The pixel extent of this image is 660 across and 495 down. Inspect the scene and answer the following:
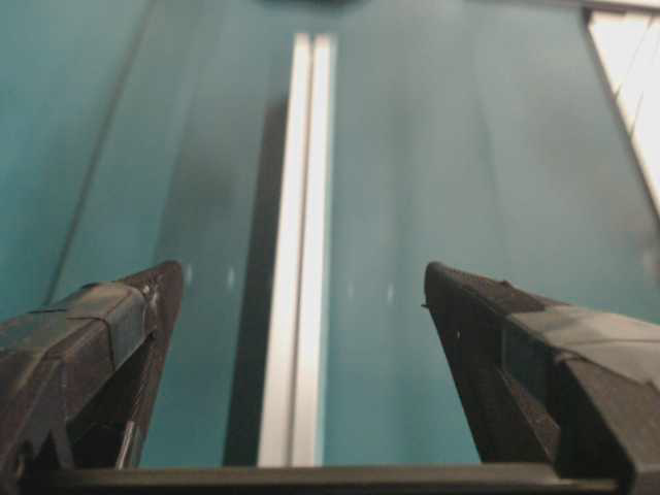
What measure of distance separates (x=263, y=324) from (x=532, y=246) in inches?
7.49

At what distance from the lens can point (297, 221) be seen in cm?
41.9

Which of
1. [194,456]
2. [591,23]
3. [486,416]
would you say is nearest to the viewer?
[486,416]

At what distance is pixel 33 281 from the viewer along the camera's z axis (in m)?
0.388

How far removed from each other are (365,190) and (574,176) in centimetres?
15.6

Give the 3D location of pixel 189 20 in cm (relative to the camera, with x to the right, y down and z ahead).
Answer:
(-10.3, -17.8, 52.1)

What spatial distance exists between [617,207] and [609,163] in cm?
4.1

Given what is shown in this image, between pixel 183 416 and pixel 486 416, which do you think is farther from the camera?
pixel 183 416

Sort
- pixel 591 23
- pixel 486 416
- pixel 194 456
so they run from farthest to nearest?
pixel 591 23 > pixel 194 456 > pixel 486 416

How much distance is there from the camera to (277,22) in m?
0.531

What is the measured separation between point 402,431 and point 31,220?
264mm

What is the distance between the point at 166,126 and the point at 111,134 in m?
0.037

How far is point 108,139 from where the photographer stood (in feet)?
1.466

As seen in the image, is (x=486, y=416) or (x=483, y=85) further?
(x=483, y=85)

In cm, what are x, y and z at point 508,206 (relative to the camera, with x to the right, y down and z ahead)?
(13.4, -2.6, 45.9)

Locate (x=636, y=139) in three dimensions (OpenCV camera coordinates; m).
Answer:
(0.248, -0.080, 0.508)

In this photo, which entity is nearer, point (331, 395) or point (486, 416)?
point (486, 416)

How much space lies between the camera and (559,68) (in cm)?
54.1

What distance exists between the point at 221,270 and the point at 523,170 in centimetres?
23.1

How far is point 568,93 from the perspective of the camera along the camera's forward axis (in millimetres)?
524

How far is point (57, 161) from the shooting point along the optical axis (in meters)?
0.433

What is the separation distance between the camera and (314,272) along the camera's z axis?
1.302ft

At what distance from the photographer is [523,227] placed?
1.479 ft
